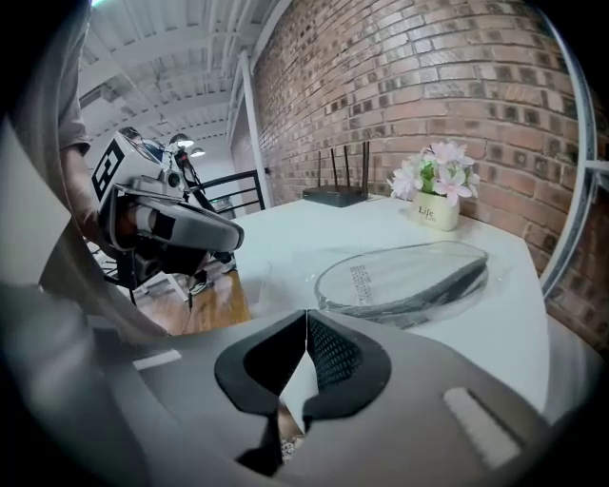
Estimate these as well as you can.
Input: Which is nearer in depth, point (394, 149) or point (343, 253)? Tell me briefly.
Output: The nearer to the camera, of point (394, 149) and point (343, 253), is point (343, 253).
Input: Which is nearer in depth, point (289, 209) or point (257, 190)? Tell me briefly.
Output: The nearer to the camera, of point (289, 209) and point (257, 190), is point (289, 209).
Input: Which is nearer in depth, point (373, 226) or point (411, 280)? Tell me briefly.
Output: The nearer to the camera, of point (373, 226) and point (411, 280), is point (411, 280).
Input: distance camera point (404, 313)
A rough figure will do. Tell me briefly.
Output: From the lens, point (404, 313) is about 130 millimetres away.
